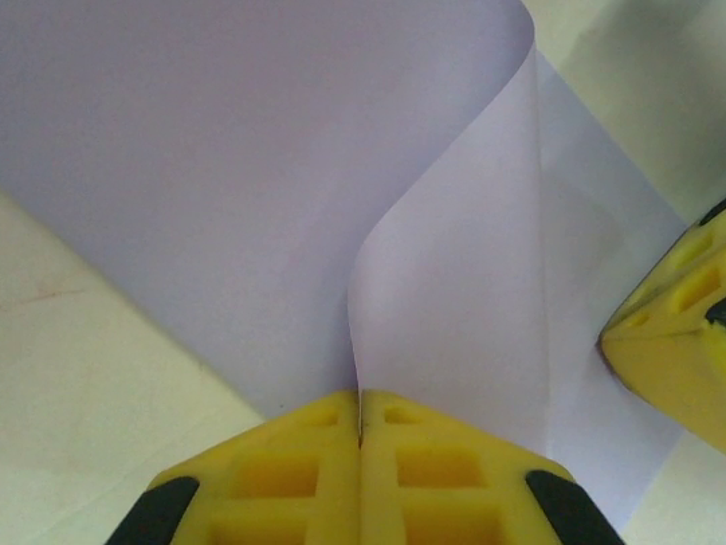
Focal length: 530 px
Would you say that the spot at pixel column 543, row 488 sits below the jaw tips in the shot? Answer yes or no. Yes.
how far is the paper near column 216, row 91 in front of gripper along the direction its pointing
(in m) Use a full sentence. To be level with the paper near column 216, row 91, the gripper must still advance 0.032m.
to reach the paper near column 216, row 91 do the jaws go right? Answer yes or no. no
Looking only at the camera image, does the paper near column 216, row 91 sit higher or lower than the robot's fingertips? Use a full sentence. In the camera image, the paper near column 216, row 91 appears higher than the robot's fingertips.
